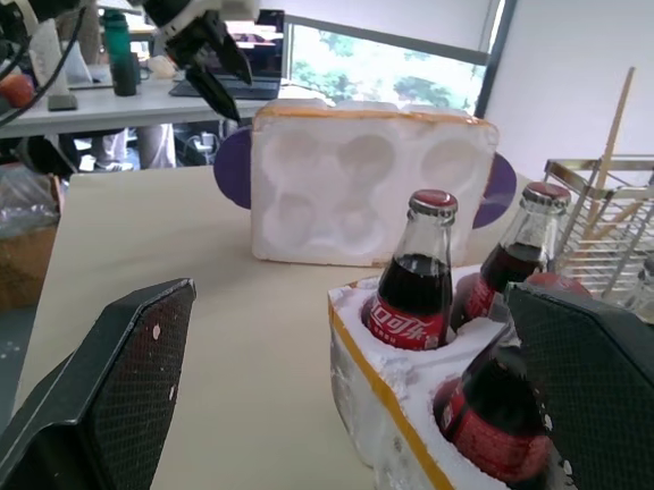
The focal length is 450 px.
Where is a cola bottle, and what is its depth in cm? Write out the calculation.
Pixel: (523, 252)
Edges: (480, 315), (564, 188)
Size in pixels = sqrt((564 - 480)**2 + (315 - 188)**2) = 152 px
True size ~ 9.8 cm
Distance = focal length * true size / size in pixels = 450 * 9.8 / 152 = 29.0 cm
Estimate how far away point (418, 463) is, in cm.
22.2
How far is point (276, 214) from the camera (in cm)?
50.7
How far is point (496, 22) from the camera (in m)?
1.03
